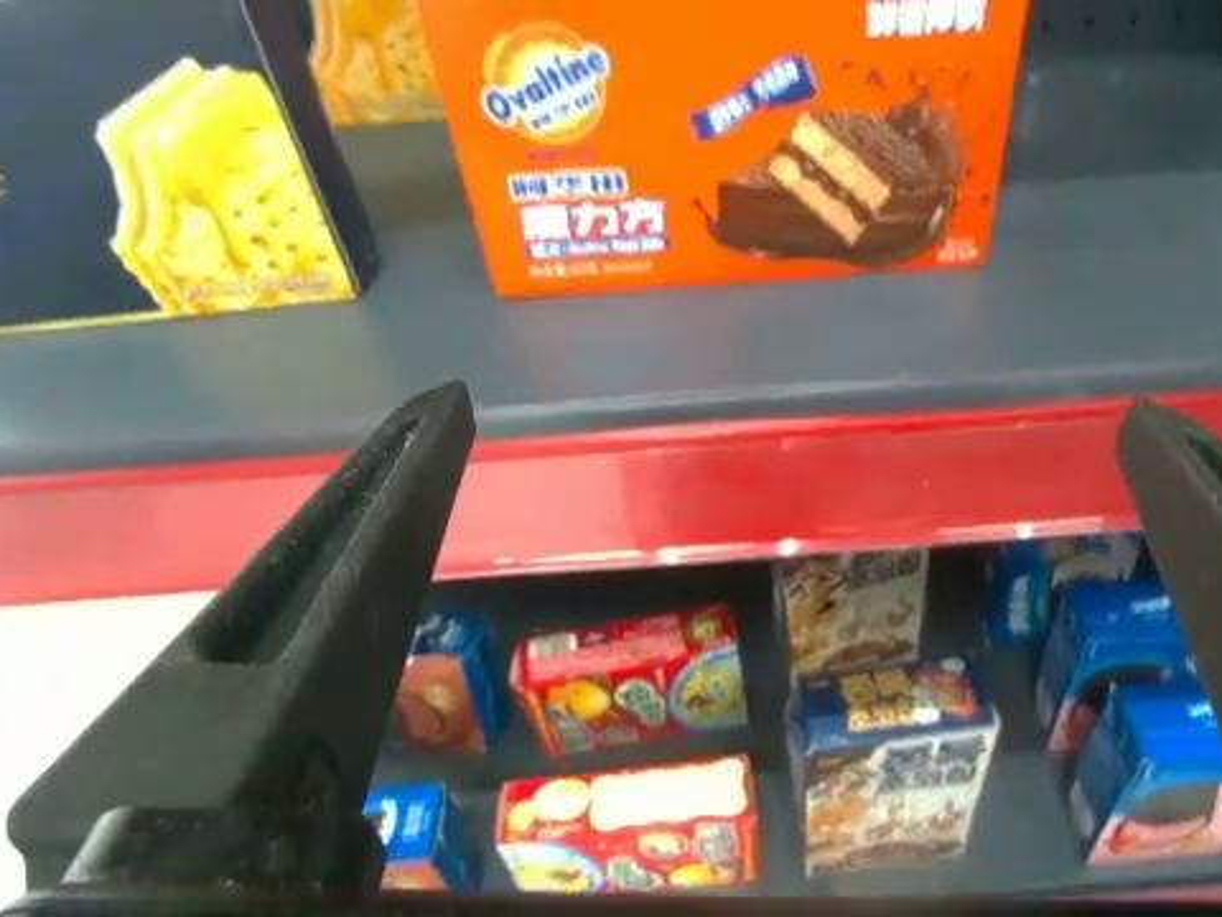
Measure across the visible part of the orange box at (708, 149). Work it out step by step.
True span ≈ 17.1 cm
Endpoints: (456, 149), (1004, 149)
Span in the image = 1004 − 456 = 548 px
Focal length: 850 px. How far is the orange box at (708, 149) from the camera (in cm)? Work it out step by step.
Distance from the camera = focal length × true span / span in the image = 850 × 17.1 / 548 = 26.5 cm
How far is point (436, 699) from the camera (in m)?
0.56
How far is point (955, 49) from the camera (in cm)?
24.4
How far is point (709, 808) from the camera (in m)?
0.47
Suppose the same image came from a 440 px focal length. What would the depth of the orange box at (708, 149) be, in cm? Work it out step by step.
Distance from the camera = focal length × true span / span in the image = 440 × 17.1 / 548 = 13.7 cm
